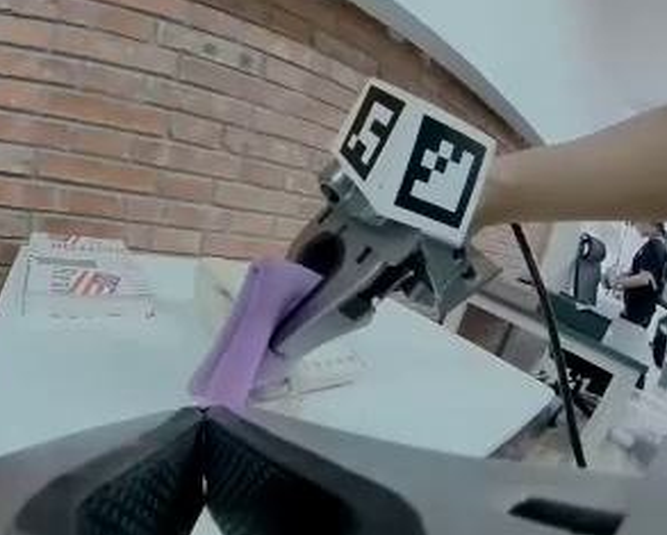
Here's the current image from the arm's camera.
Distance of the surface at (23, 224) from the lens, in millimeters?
444mm
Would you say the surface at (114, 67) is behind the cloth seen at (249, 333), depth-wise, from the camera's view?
yes
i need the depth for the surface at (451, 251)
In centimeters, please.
22.6cm
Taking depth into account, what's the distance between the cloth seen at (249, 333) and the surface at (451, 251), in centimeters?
13.9cm
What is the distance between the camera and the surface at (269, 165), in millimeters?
771mm
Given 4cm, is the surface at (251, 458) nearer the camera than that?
no
